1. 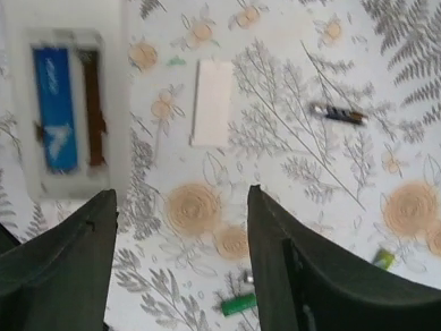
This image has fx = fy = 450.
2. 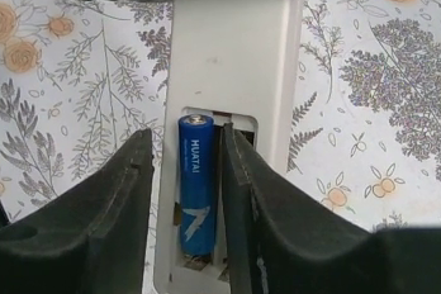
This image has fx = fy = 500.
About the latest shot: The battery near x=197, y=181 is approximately 10mm in width.
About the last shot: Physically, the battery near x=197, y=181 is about 45mm in length.
